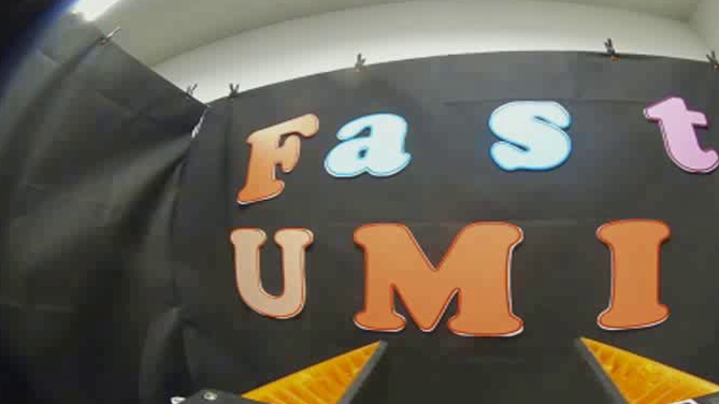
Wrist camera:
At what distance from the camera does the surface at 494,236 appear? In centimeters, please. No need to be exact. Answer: I'd estimate 74cm.
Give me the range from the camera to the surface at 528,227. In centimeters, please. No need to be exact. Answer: Estimated at 72cm.
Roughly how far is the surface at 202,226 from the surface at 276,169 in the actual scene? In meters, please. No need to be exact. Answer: That's roughly 0.37m.
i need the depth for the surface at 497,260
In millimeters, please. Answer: 721mm.
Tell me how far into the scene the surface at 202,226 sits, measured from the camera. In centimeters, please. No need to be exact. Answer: It's about 116cm away.
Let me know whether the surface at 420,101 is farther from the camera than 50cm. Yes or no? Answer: Yes
